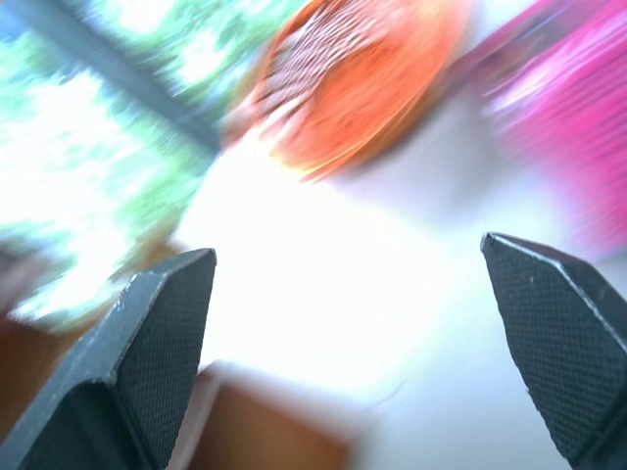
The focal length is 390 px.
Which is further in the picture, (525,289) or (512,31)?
(512,31)

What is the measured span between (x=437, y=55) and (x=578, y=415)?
285mm

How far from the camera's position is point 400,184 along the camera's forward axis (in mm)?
305

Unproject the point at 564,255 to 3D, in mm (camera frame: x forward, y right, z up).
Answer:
(76, 50, -4)

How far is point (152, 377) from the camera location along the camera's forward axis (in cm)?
6.6

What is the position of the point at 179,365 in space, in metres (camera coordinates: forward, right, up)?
(0.075, -0.026, -0.025)

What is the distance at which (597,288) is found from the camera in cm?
6.7

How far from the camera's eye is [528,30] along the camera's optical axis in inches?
9.88

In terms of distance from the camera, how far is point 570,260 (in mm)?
74

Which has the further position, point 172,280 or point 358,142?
point 358,142

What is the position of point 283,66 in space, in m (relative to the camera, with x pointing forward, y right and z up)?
(0.411, -0.032, 0.183)

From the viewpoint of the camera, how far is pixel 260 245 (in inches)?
16.09

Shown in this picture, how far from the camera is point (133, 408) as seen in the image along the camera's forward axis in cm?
6.1

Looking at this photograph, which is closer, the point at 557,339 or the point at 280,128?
the point at 557,339

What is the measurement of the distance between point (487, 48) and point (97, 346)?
0.987ft

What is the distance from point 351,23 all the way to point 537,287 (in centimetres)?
36.3

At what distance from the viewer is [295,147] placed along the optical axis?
1.162 feet

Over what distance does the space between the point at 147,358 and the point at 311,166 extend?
0.278 meters

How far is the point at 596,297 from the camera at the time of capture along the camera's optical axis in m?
0.065

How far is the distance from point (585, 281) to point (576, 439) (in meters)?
0.028

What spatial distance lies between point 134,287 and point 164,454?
3.1 centimetres

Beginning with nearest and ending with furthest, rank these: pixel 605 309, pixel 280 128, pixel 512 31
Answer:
pixel 605 309 → pixel 512 31 → pixel 280 128

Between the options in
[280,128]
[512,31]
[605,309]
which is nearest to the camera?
[605,309]
